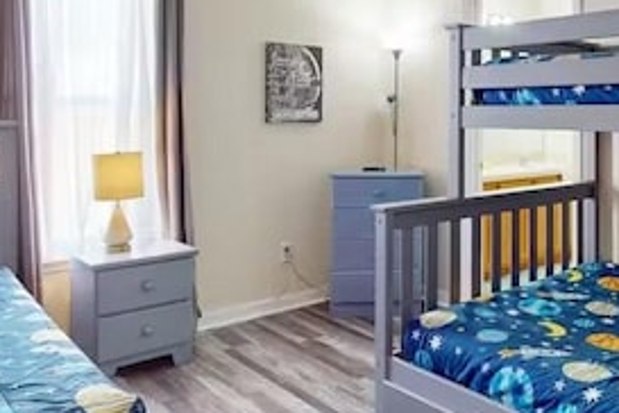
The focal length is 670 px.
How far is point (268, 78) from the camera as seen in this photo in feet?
14.2

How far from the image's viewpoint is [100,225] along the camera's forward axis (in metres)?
3.91

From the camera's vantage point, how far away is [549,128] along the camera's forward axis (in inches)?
96.2

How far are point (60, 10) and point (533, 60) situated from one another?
8.10ft

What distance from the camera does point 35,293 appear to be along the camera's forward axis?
3671mm

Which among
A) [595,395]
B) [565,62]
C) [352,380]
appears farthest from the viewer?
[352,380]

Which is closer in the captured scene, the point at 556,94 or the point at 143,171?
the point at 556,94

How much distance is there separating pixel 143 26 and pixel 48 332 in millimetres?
1919

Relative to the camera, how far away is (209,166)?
4216 mm

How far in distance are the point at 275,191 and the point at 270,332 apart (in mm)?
881

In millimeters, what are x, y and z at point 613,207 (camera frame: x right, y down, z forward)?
(1564, 12, 3300)

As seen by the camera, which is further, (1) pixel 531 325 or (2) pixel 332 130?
(2) pixel 332 130

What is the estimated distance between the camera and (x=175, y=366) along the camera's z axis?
3.75 metres

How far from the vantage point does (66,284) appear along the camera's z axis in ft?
12.7

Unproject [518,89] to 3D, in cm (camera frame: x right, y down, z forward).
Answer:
(83, -47, 257)

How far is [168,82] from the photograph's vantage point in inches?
154

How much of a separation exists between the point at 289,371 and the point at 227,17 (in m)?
2.08

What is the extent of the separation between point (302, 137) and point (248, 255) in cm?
83

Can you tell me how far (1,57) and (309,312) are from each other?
2.26 metres

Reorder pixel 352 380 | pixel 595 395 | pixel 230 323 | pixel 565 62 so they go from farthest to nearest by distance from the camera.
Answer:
1. pixel 230 323
2. pixel 352 380
3. pixel 565 62
4. pixel 595 395

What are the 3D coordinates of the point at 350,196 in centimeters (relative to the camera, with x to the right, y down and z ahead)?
(27, -8, 431)

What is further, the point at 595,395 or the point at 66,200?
the point at 66,200

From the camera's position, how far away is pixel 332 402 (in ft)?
10.5
